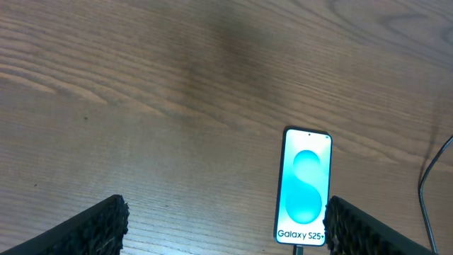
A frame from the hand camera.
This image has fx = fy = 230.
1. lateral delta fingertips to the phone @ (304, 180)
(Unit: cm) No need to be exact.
right 11 cm
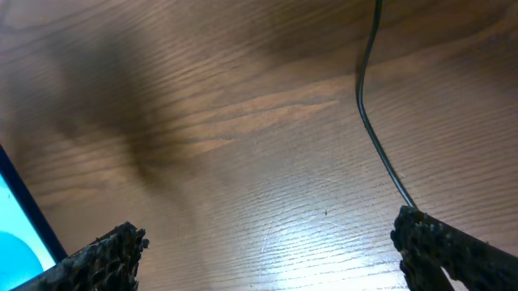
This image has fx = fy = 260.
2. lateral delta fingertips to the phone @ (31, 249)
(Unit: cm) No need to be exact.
left 13 cm
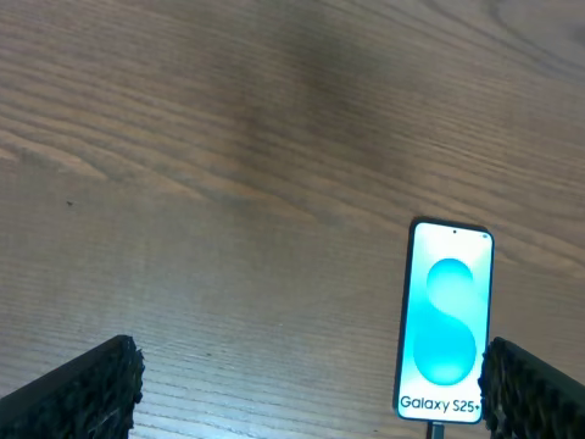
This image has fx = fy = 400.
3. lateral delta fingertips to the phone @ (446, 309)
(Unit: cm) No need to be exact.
right 11 cm
